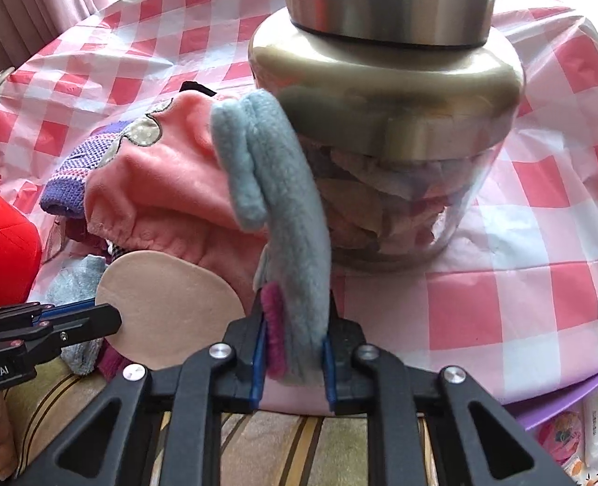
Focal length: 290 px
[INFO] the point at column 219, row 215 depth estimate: 16 centimetres
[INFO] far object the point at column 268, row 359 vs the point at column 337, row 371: the point at column 268, row 359
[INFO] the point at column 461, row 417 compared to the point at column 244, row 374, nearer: the point at column 461, row 417
